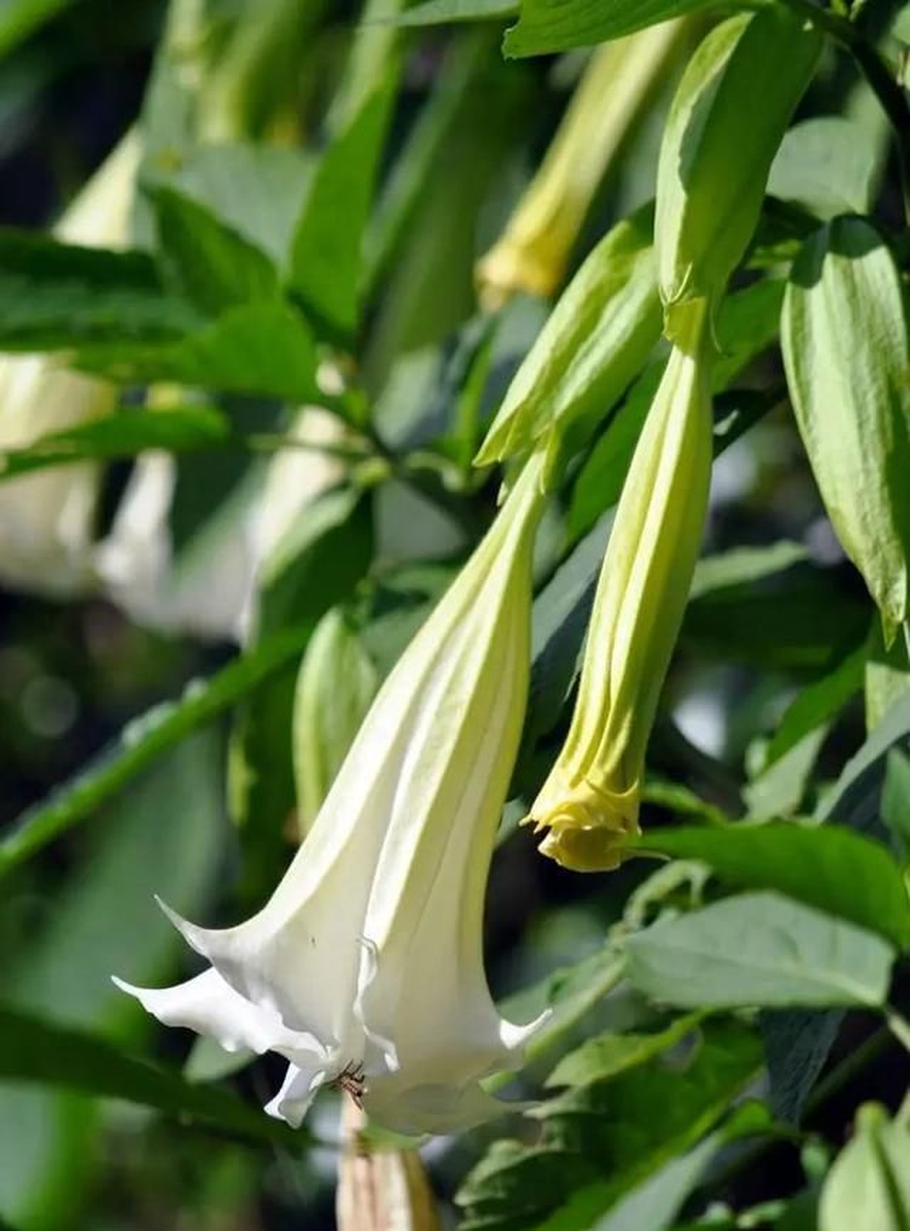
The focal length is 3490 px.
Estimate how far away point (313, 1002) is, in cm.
97.4
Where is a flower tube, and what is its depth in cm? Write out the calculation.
Location: (397, 876)
Opposite edges: (300, 1120), (533, 461)
Size in pixels = √((533 − 300)² + (1120 − 461)²) = 699 px
Actual size ≈ 19.7 cm
Distance from the camera = focal length × actual size / size in pixels = 3490 × 19.7 / 699 = 98.4 cm
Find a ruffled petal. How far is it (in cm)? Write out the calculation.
Location: (223, 1017)
Opposite edges: (114, 978), (324, 1052)
Size in pixels = √((324 − 114)² + (1052 − 978)²) = 223 px
Actual size ≈ 6.3 cm
Distance from the camera = focal length × actual size / size in pixels = 3490 × 6.3 / 223 = 98.6 cm
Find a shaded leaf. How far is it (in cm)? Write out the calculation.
Location: (759, 958)
Opposite edges: (626, 950), (893, 958)
Size in pixels = √((893 − 626)² + (958 − 950)²) = 267 px
Actual size ≈ 7.4 cm
Distance from the camera = focal length × actual size / size in pixels = 3490 × 7.4 / 267 = 96.7 cm
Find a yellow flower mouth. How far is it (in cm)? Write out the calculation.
Location: (587, 826)
Opposite edges: (522, 823), (637, 823)
Size in pixels = 637 − 522 = 115 px
Actual size ≈ 3.2 cm
Distance from the camera = focal length × actual size / size in pixels = 3490 × 3.2 / 115 = 97.1 cm
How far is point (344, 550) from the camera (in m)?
1.35
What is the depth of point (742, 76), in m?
1.00
